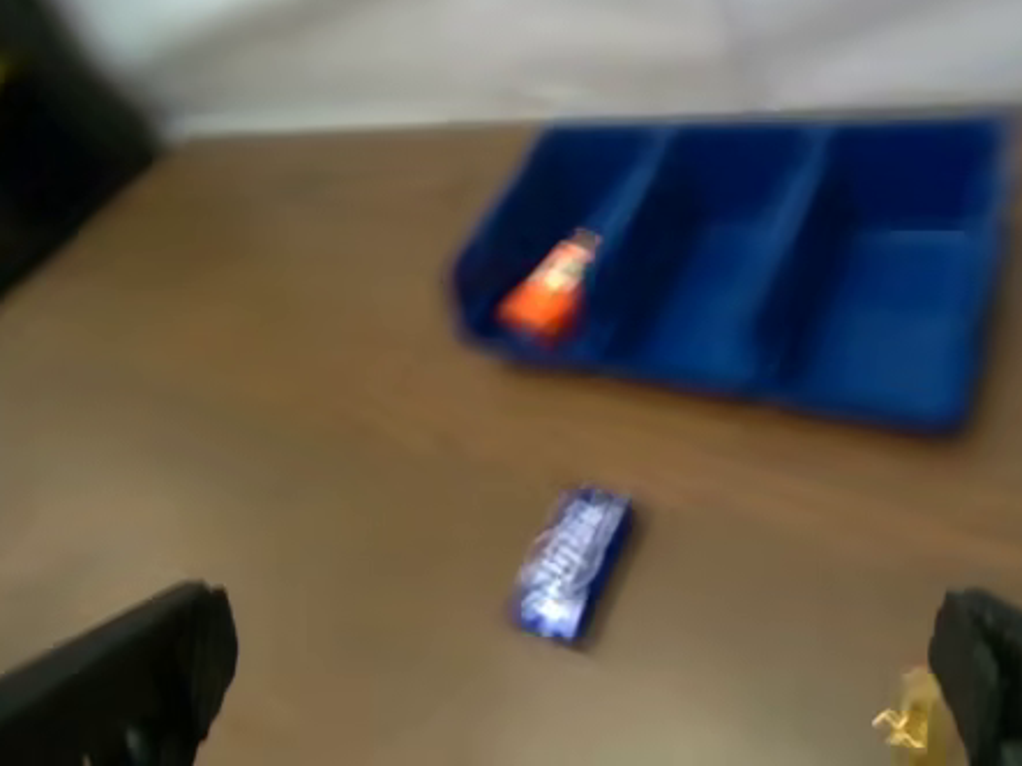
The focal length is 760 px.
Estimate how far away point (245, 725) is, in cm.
40.1
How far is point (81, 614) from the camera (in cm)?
49.0
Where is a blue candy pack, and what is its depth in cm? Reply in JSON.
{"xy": [582, 538], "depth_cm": 38.1}
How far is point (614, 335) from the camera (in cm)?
45.3
